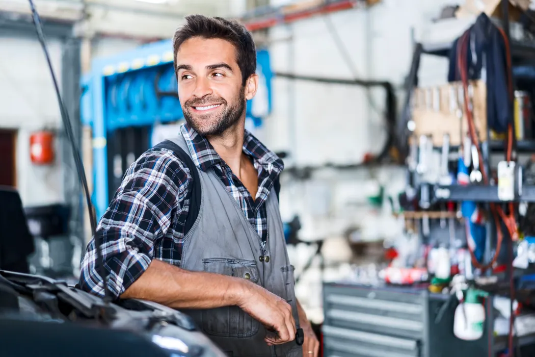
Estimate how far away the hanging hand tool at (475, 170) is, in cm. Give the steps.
Edges: (473, 144), (476, 182)
True span parallel to the image plane ≈ 19.8 cm
Span in pixels = √((476 − 473)² + (182 − 144)²) = 38 px
Focal length ≈ 610 px
Distance from the camera = focal length × true span ÷ span in pixels = 610 × 19.8 ÷ 38 = 317.8 cm
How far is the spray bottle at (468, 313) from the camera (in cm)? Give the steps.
Edges: (473, 287), (466, 340)
True span parallel to the image plane ≈ 24.1 cm
Span in pixels = √((473 − 466)² + (340 − 287)²) = 53 px
Distance from the camera = focal length × true span ÷ span in pixels = 610 × 24.1 ÷ 53 = 277.4 cm
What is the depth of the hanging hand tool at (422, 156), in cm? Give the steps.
Edges: (421, 135), (421, 174)
True span parallel to the image plane ≈ 22.1 cm
Span in pixels = 174 − 135 = 39 px
Distance from the camera = focal length × true span ÷ span in pixels = 610 × 22.1 ÷ 39 = 345.7 cm
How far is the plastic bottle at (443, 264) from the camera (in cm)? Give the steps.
Edges: (442, 247), (442, 278)
True span parallel to the image plane ≈ 17.6 cm
Span in pixels = 278 − 247 = 31 px
Distance from the camera = focal length × true span ÷ span in pixels = 610 × 17.6 ÷ 31 = 346.3 cm
